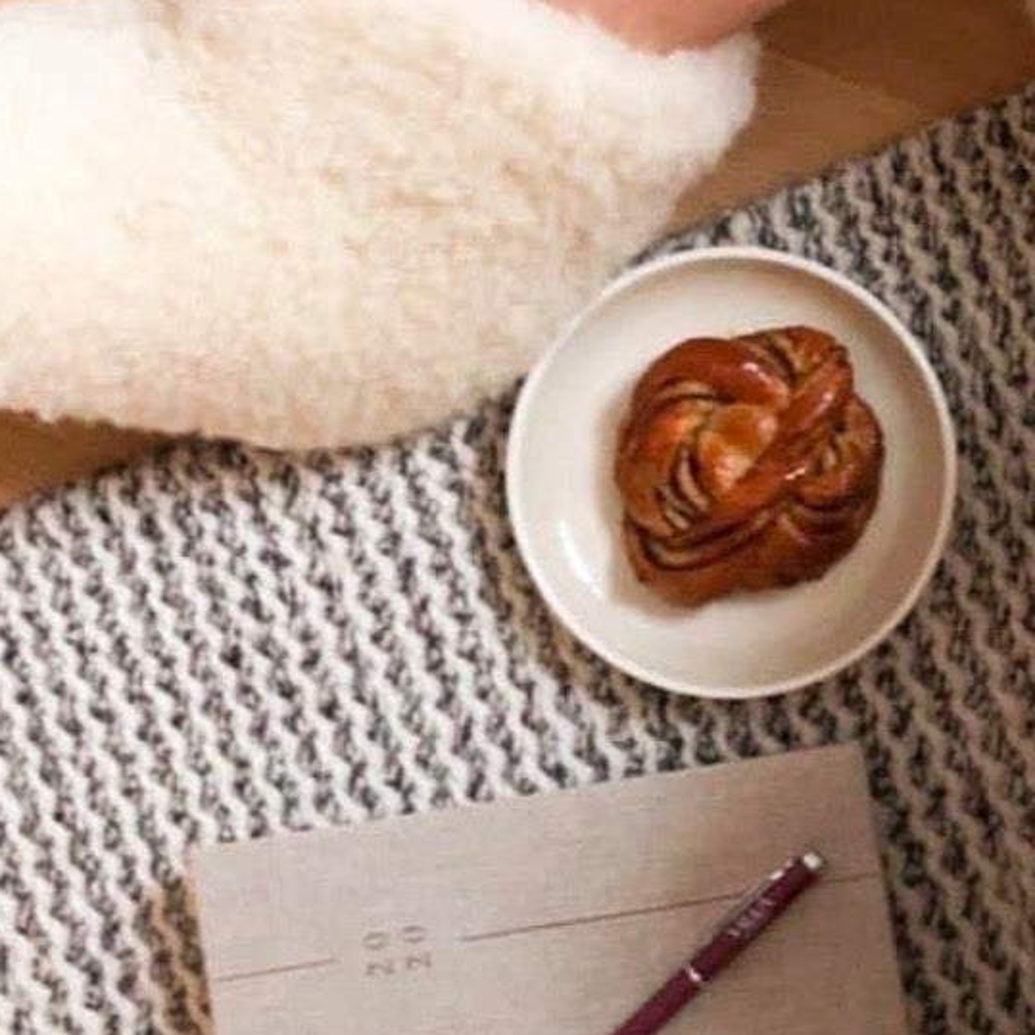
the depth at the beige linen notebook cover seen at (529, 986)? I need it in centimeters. 111.1 cm
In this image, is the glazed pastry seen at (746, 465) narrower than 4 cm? no
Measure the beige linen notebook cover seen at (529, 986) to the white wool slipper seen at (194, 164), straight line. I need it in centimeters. 26.4 cm
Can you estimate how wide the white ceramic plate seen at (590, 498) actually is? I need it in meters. 0.135 m
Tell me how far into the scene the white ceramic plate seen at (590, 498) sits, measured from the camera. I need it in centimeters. 112.5 cm
